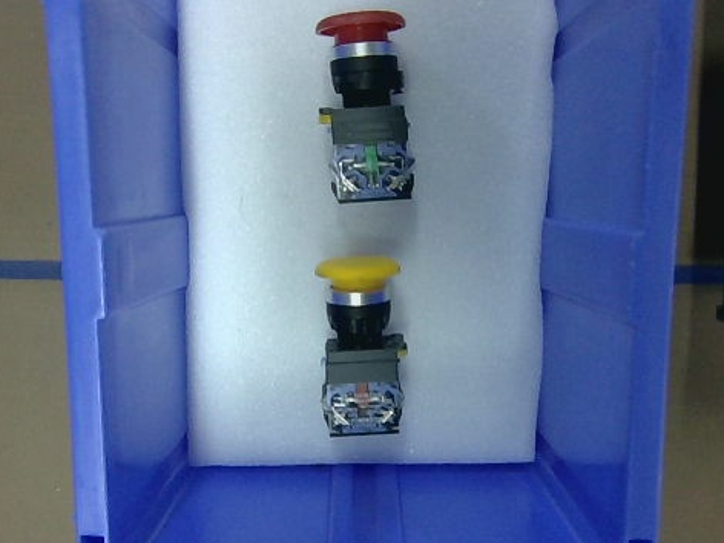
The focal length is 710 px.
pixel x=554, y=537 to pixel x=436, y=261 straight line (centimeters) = 12.4
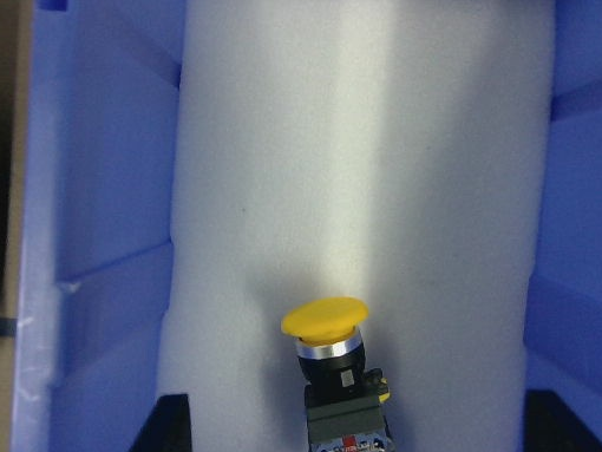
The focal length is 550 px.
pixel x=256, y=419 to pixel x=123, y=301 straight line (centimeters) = 10.1
